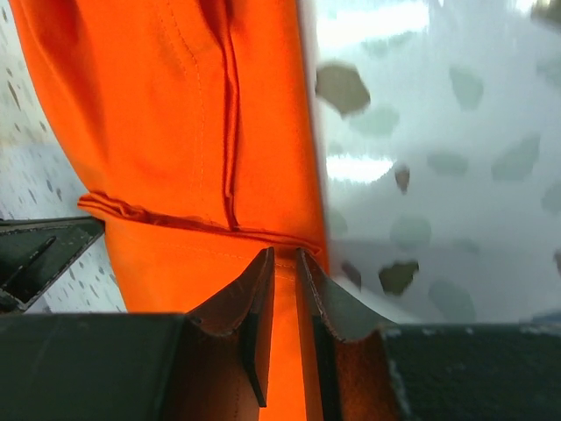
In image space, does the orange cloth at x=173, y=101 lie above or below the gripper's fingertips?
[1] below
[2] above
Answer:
2
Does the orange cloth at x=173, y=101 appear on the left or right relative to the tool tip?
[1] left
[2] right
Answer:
1
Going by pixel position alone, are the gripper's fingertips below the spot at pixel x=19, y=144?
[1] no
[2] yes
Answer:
2
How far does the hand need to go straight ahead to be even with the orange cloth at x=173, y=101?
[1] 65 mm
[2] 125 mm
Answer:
1
